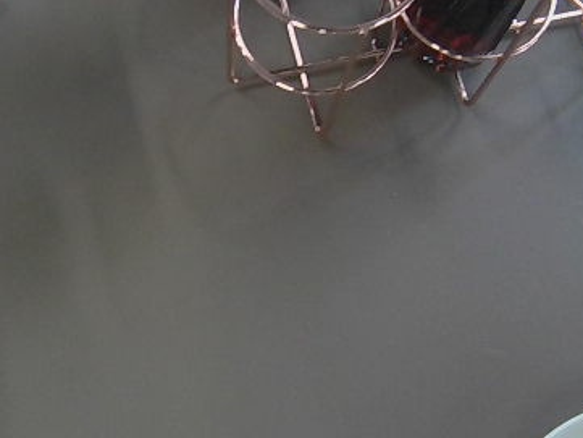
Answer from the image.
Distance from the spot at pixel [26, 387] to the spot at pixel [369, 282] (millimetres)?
My estimate is 186 millimetres.
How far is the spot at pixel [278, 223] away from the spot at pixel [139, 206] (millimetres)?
Roughly 76 millimetres.
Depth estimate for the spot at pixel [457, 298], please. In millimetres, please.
That's 409 millimetres.
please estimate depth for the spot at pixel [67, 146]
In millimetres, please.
Estimated at 412 millimetres.
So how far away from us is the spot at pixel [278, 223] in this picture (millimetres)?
I'd estimate 411 millimetres.
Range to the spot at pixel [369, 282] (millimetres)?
Roughly 406 millimetres from the viewpoint.
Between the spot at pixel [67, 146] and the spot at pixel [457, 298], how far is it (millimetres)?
About 229 millimetres apart.
